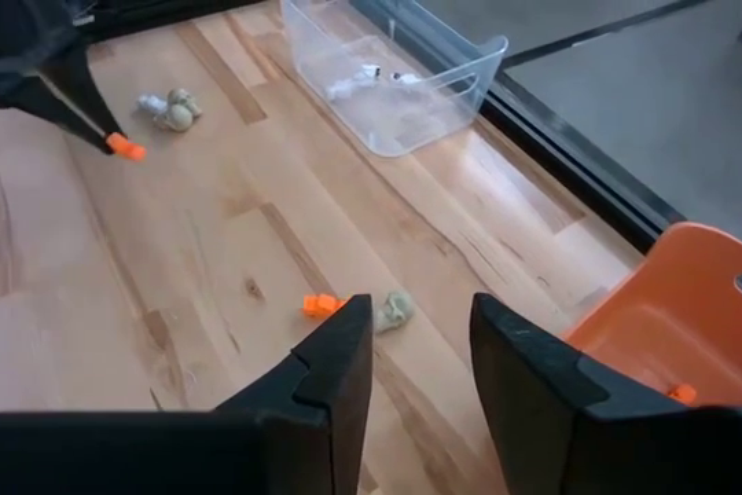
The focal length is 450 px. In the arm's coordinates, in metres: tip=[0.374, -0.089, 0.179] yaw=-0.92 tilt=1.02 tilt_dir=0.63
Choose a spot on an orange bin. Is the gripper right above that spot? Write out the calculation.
Orange bin: pixel (711, 329)
Where the gripper would land: (397, 473)
Offset right in the picture ≈ 0.216 m
Offset up in the picture ≈ 0.087 m
Picture right, in the arm's axes = (cos(yaw), sin(yaw)) = (cos(-0.92), sin(-0.92)) = (0.606, -0.796)
Picture up, in the arm's axes = (-sin(yaw), cos(yaw)) = (0.796, 0.606)
Move = offset right × picture right + offset up × picture up = 0.216 × (0.606, -0.796) + 0.087 × (0.796, 0.606) = (0.200, -0.119) m
New position = tip + move = (0.374, -0.089) + (0.200, -0.119) = (0.574, -0.208) m
Distance to move = √(0.200² + (-0.119)²) = 0.233 m
Lined up (within 0.02 m)? 0.233 ≥ 0.02, so no
